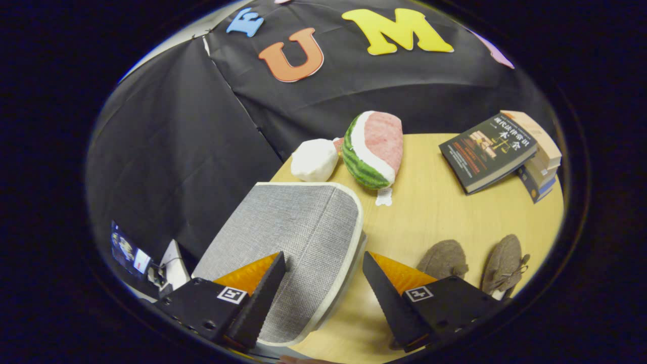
Measured from the camera, the bench located at (x=445, y=202) is 11.1 in away.
Out of the spot at (x=409, y=99) and the spot at (x=285, y=156), the one further from the camera is the spot at (x=285, y=156).
The spot at (x=259, y=119) lies at roughly 32.4 in from the camera.
The scene depth at the spot at (x=269, y=172) is 39.5 in.
The distance from the camera to the spot at (x=318, y=87) exceeds that to the spot at (x=353, y=284) by 13.6 in.
The spot at (x=378, y=165) is at a depth of 12.6 in.
A straight line from the spot at (x=318, y=87) to the bench located at (x=445, y=202) would be 26.4 in long.
